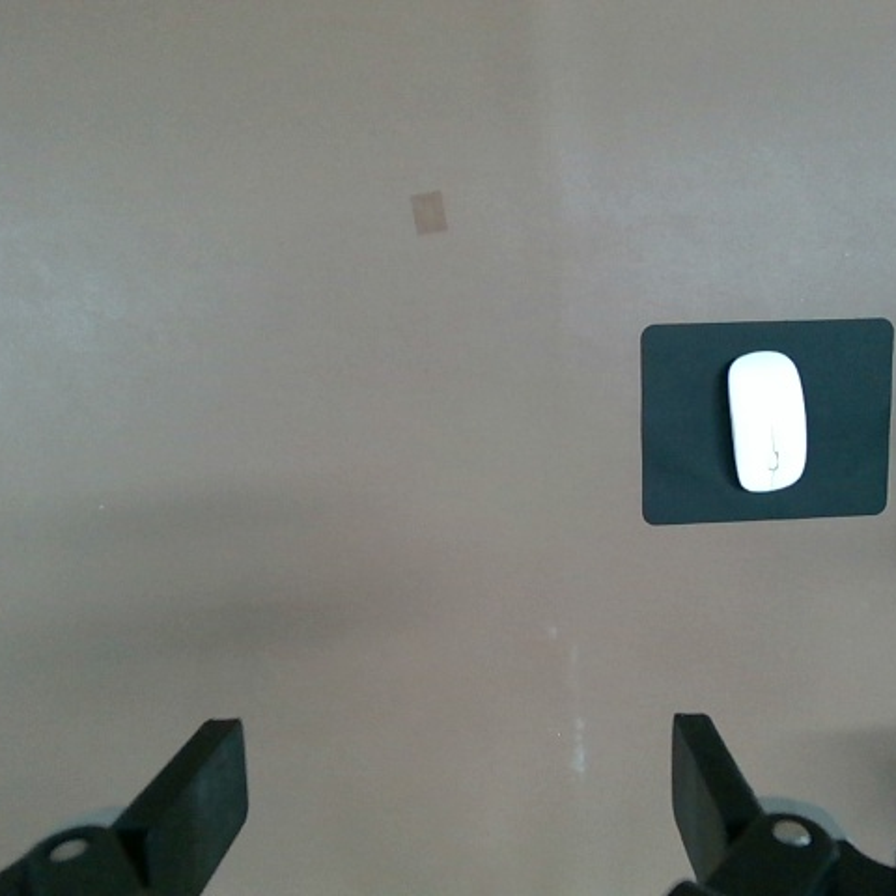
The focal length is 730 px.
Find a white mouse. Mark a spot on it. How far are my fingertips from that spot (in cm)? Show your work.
Where the fingertips would meet: at (462, 729), depth ≈ 16.4 cm
White mouse: at (766, 391), depth ≈ 56.6 cm
Forward = object depth − fingertip depth = 56.6 − 16.4 = 40.2 cm
Right of the fingertips ≈ 21.3 cm
Down from the fingertips ≈ -11.3 cm
Total distance = √(forward² + right² + down²) = √(40.2² + 21.3² + (-11.3)²) = 46.9 cm
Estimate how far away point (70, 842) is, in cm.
10.4
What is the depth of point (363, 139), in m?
0.541
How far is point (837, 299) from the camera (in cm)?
57.4
